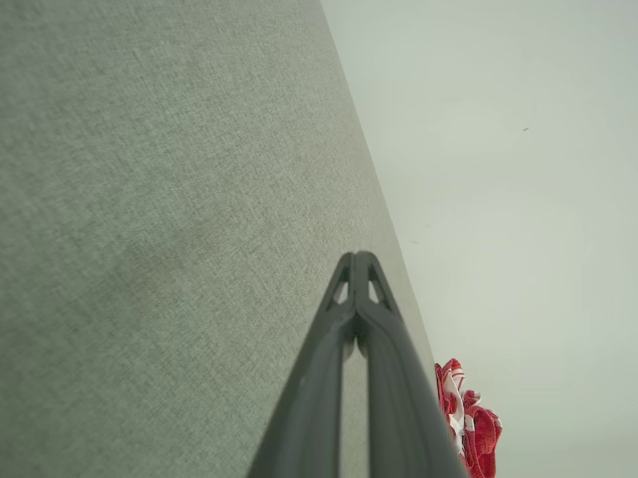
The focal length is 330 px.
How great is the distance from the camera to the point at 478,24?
0.396 meters

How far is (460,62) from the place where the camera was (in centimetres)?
41.5

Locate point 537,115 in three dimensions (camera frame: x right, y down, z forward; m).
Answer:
(0.312, -0.178, 0.428)

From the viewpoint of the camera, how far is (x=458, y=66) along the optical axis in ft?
1.368

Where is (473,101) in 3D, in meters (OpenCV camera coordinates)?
(0.216, -0.195, 0.431)

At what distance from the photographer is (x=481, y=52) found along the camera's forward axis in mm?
406

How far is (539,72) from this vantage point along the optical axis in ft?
1.329

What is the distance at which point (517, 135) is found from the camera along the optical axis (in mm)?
446

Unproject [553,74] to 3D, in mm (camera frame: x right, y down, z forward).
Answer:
(323, -228, 405)

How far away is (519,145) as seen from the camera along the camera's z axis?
0.452 m

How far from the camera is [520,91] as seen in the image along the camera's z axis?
0.416 metres

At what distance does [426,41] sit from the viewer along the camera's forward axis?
41.5cm
